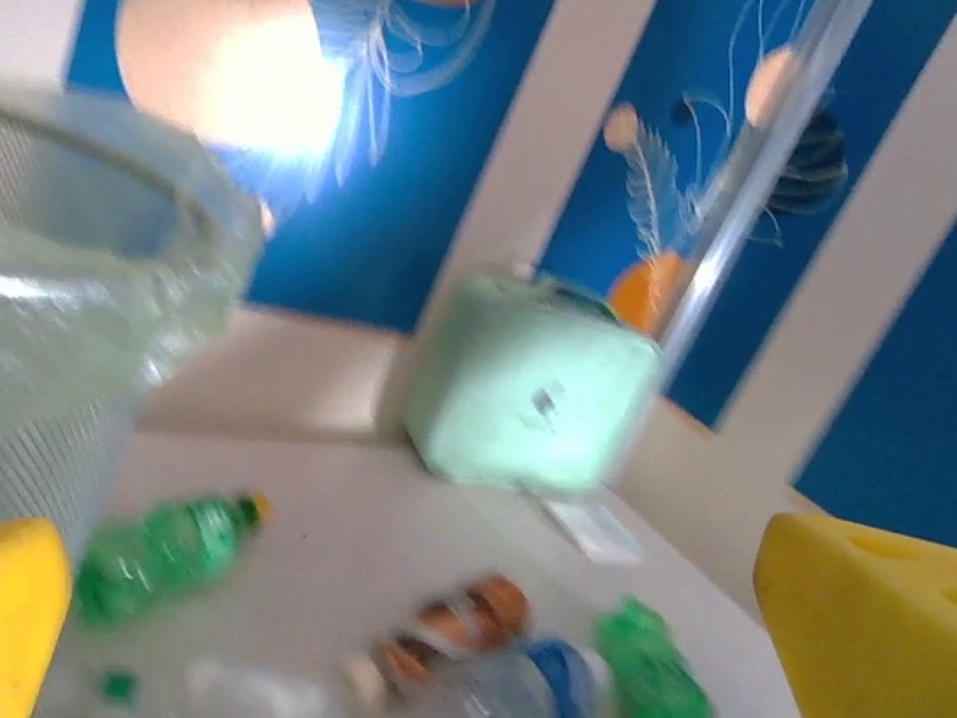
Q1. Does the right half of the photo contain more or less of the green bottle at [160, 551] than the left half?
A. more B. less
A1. B

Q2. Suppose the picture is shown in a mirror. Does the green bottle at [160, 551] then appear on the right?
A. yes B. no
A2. A

